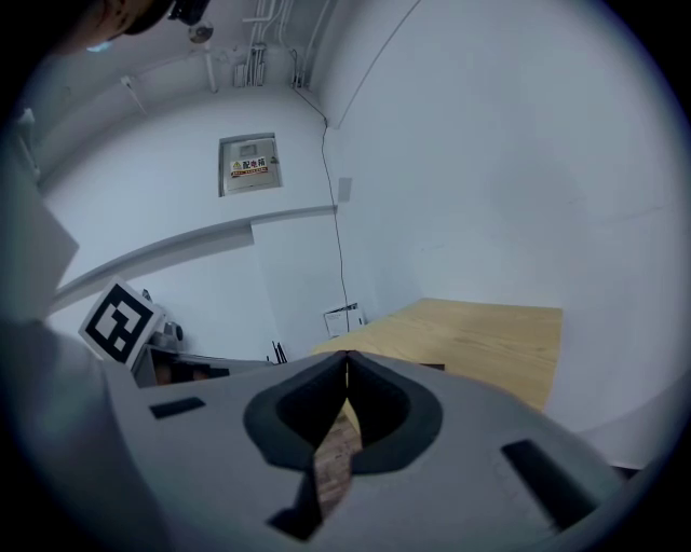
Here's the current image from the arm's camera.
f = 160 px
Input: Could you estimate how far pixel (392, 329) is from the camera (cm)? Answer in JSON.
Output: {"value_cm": 55.0}
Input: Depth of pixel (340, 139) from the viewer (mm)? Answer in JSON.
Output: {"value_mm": 1085}
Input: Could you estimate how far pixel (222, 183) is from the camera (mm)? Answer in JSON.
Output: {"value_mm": 936}
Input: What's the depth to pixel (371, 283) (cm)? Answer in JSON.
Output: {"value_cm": 121.1}
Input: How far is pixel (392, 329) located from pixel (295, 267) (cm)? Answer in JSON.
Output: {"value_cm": 81.4}
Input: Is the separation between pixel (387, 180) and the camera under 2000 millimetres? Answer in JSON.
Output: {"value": true}
